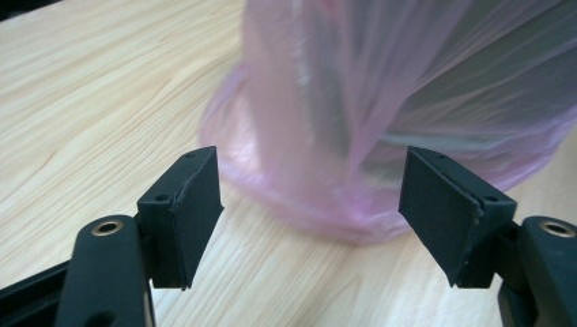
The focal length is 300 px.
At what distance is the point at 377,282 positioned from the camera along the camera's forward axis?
0.17 meters

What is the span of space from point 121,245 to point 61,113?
0.819 ft

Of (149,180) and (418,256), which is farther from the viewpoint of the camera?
(149,180)

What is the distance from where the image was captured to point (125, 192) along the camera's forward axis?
199mm

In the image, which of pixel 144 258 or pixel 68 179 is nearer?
pixel 144 258

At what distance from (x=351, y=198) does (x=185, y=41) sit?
0.837 ft

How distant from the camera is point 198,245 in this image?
0.08 m

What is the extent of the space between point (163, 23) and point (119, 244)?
35.8 cm

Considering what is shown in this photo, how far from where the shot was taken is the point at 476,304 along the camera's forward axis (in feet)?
0.53

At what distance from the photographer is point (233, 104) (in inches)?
10.09

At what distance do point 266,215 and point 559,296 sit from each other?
154 mm

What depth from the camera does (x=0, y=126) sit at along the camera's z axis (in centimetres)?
23.7

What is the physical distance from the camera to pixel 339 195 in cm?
19.3

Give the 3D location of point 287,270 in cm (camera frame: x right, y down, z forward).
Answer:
(0.0, 6.1, 17.0)

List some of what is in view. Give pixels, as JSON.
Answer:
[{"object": "bag", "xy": [381, 115]}]

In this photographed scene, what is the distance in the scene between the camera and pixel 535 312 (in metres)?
0.06

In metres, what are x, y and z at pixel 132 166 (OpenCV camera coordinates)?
(-0.113, 0.002, 0.213)
